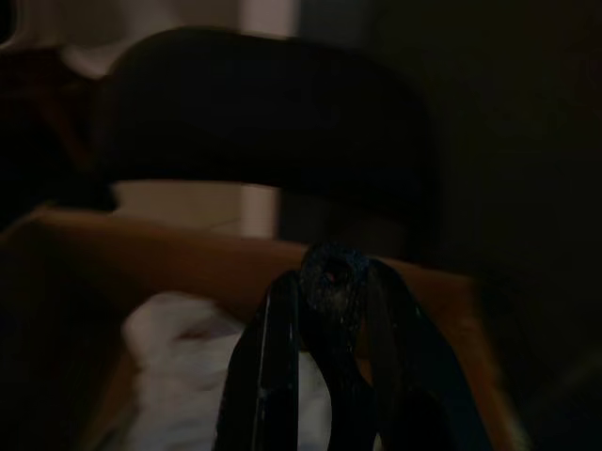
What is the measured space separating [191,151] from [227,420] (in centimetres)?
41.0

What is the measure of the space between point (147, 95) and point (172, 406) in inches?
12.38

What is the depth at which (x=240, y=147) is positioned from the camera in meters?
0.441

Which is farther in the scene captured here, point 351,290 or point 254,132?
point 254,132

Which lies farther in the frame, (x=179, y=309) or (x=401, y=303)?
(x=179, y=309)

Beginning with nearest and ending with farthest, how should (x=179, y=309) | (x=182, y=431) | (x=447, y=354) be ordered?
1. (x=447, y=354)
2. (x=182, y=431)
3. (x=179, y=309)

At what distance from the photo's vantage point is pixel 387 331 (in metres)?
0.081

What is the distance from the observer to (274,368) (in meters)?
0.070

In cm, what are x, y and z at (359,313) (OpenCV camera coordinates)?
(1.6, 2.4, 10.1)

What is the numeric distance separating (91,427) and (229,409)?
39.3 centimetres

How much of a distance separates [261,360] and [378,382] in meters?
0.025

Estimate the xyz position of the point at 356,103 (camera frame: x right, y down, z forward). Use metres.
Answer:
(0.063, -0.130, 0.427)

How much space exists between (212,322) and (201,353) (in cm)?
5.0

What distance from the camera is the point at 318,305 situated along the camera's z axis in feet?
0.331

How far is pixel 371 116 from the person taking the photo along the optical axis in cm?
42.9

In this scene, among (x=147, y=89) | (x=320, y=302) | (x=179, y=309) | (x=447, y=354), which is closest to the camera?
(x=447, y=354)

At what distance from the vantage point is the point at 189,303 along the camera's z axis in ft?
1.182

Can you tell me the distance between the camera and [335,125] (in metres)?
0.431

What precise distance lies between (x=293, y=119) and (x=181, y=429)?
0.316 metres

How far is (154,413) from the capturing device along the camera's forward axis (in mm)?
296

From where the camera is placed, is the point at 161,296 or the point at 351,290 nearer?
the point at 351,290

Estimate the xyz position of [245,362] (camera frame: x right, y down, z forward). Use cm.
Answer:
(-1.0, 2.7, 7.4)

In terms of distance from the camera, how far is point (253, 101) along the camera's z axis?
1.399 ft
